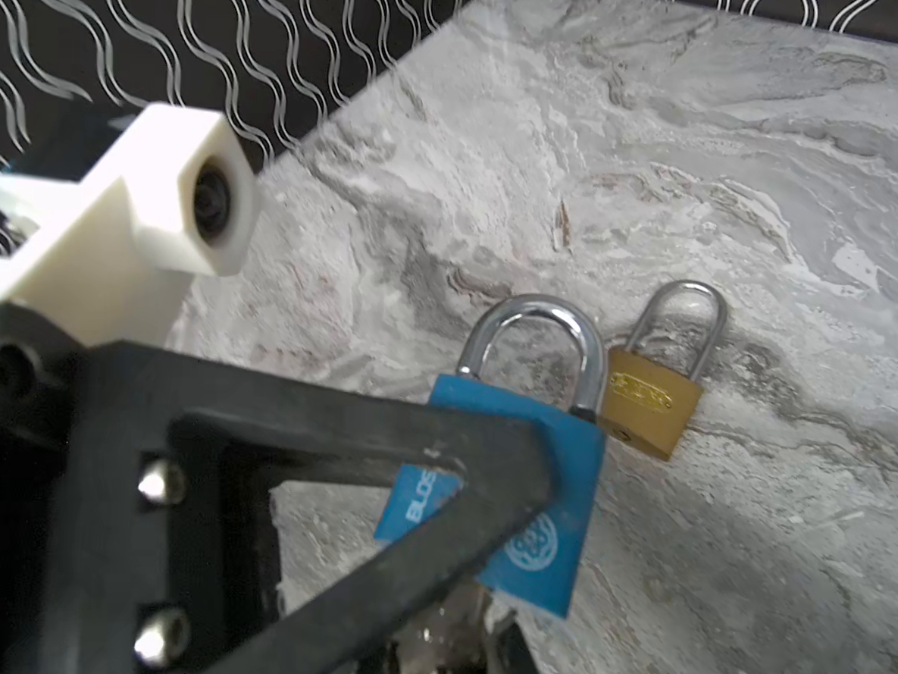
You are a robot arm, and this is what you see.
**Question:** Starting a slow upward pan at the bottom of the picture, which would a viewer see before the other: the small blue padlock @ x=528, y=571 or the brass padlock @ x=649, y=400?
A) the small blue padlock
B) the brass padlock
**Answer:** A

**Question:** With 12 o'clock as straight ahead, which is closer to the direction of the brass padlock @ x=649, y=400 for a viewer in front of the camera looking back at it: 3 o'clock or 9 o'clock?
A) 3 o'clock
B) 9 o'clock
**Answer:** B

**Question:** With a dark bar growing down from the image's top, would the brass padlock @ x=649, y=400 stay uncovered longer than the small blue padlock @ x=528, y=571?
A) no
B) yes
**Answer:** A

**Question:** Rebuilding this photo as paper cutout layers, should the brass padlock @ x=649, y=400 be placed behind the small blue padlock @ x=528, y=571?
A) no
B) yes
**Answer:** B

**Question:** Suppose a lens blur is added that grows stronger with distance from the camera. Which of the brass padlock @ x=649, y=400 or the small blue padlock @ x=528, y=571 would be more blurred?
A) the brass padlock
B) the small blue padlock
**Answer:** A

